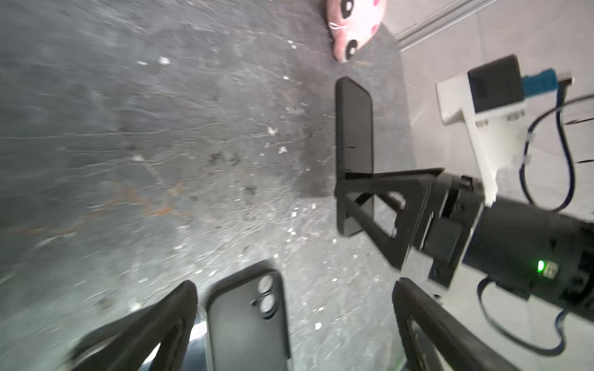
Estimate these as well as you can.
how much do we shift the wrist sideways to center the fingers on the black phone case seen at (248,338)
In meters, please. left: 0.042 m
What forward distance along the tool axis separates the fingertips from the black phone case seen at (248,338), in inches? 1.8 in
